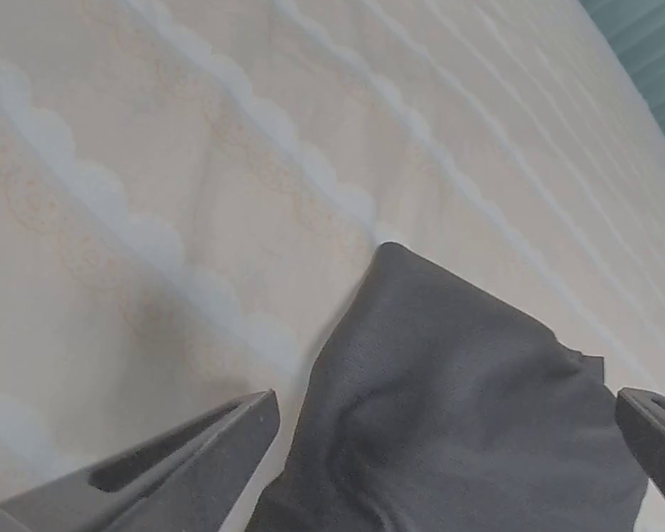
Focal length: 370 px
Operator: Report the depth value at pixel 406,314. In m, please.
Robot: 0.165 m
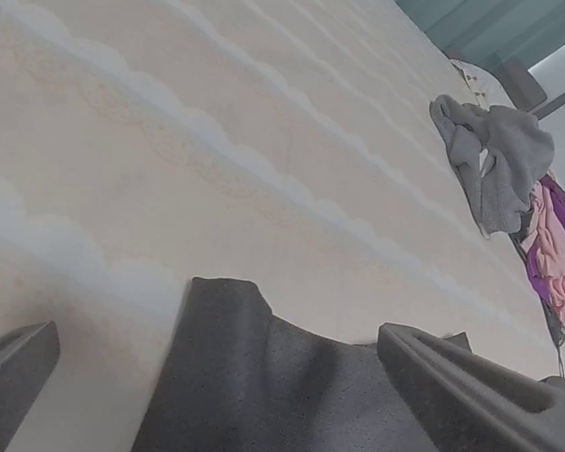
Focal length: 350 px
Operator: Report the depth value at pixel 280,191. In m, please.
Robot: 0.168 m
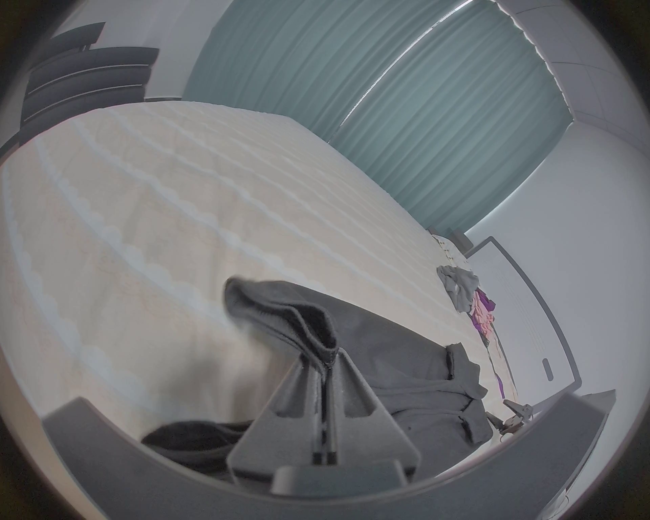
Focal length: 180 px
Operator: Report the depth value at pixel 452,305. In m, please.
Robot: 0.539 m
